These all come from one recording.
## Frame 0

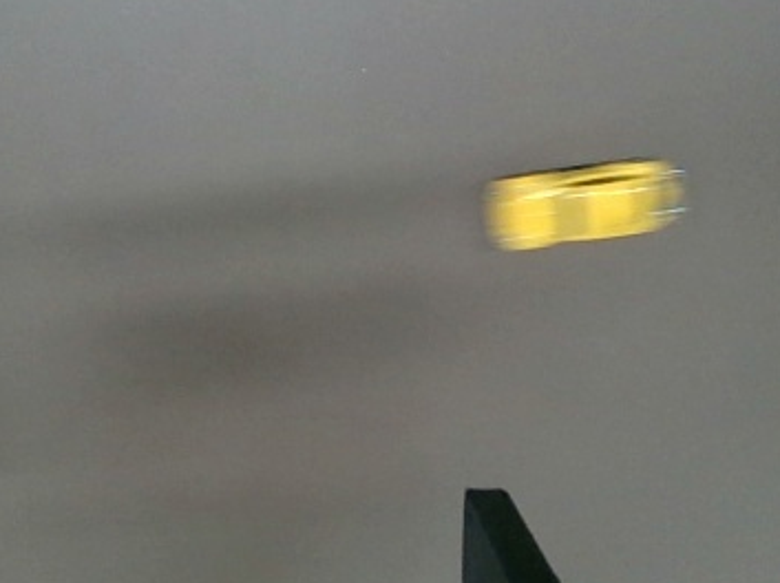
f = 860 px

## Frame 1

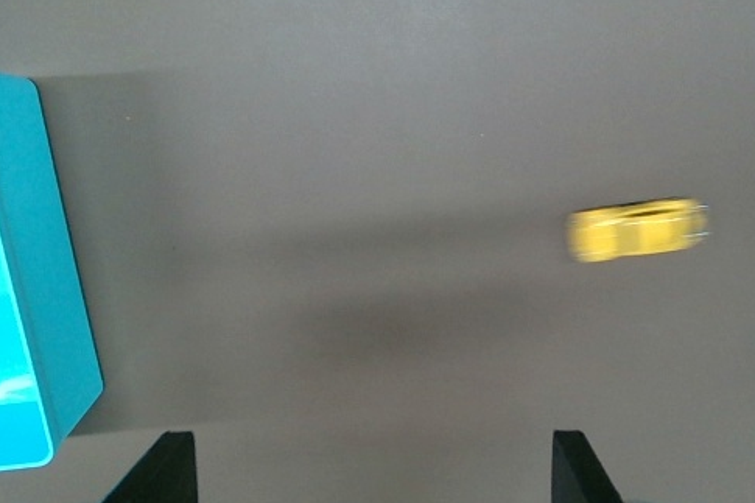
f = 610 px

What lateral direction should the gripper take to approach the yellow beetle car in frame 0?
right

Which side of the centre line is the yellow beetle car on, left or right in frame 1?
right

